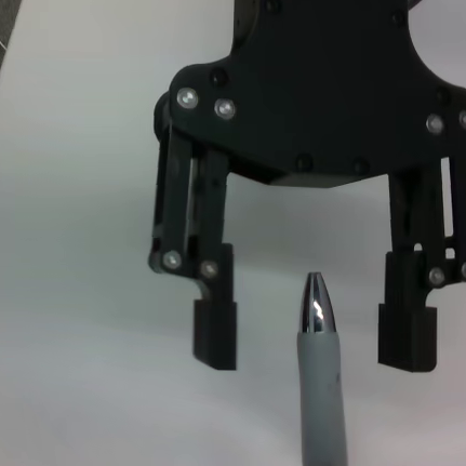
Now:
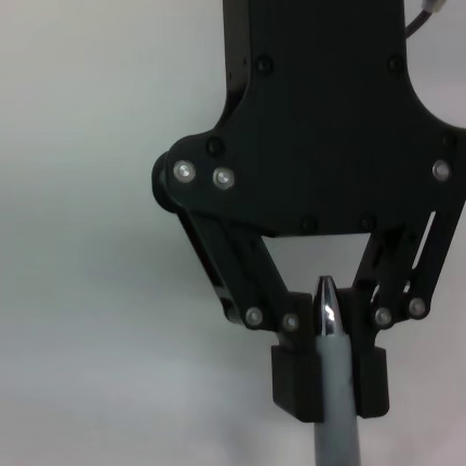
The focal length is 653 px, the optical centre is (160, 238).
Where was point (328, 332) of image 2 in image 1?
moved
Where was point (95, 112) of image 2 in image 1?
[139, 100]
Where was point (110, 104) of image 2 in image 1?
[155, 92]
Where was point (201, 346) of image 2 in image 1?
hidden
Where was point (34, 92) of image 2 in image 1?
[80, 77]
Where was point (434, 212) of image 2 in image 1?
moved
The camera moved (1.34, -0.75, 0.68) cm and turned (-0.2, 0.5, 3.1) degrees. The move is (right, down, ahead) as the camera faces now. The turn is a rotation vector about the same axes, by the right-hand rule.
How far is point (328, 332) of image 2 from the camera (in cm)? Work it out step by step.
Same point in image 1: it moved, so can't triangulate
Depth: about 16.8 cm
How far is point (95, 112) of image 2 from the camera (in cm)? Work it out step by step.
Same point in image 1: (139, 100)
Lens distortion: small
Corrected for the turn = (139, 100) rotated by (0.2, -0.5, -3.1) degrees = (126, 99)
Disparity in x = 126 - 95 = 31 px
Pixels from centre = 126 - 160 = -34 px
Depth = (focal length * move right - pixels from centre * move ahead) / disparity = (653 * 1.34 - (-34) * 0.68) / 31 = (875.02 - (-23.12)) / 31 = 898.14 / 31 = 29.0 cm
